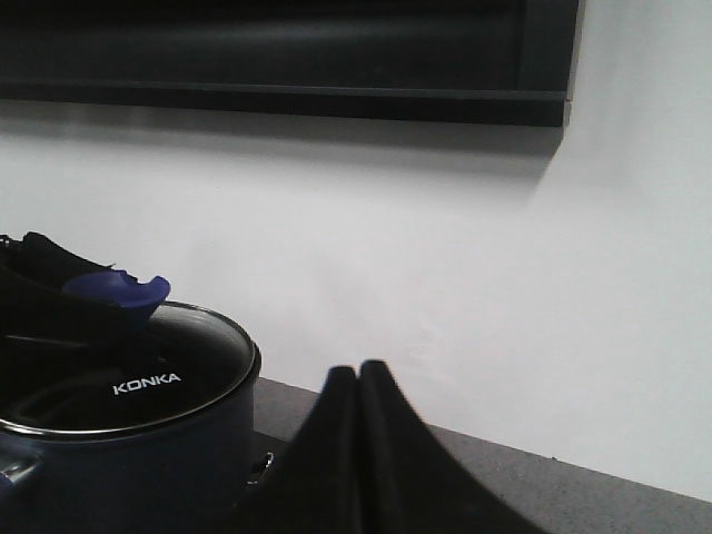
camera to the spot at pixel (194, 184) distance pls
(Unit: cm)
62.8 centimetres
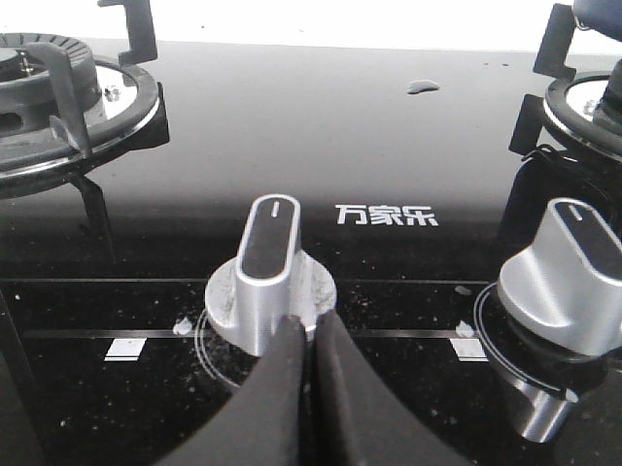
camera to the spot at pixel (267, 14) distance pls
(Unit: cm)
52.1 centimetres
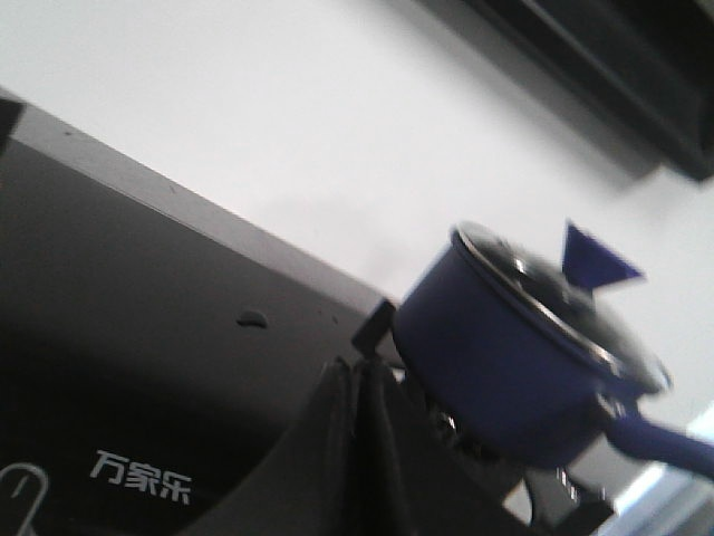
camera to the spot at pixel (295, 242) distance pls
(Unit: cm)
60.7 centimetres
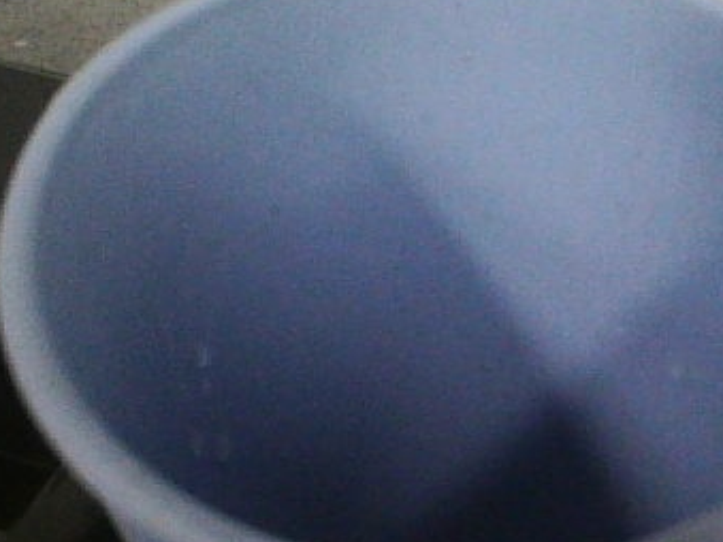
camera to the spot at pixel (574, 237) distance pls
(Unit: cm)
14.3 centimetres
